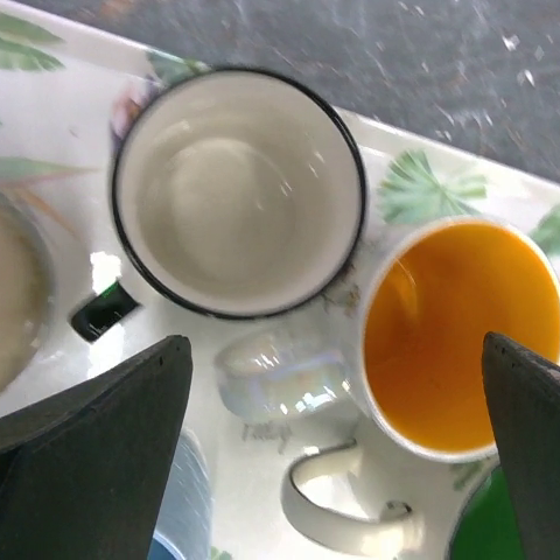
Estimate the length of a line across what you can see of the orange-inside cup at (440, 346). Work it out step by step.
Real size ~ 8.5 cm
Endpoints: (381, 429), (521, 235)
Apparent size = sqrt((521 - 381)**2 + (429 - 235)**2) = 239 px
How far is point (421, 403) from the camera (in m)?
0.224
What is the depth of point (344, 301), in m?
0.177
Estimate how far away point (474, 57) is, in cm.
31.3
